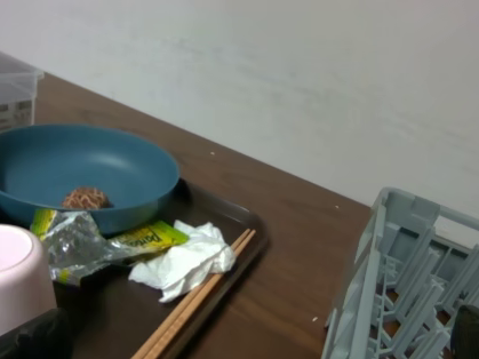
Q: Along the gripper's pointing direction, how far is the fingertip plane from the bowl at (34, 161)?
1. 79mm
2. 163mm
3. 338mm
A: 3
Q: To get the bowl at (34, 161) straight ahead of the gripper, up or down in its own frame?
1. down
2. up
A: 1
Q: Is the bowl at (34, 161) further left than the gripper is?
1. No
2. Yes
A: 2
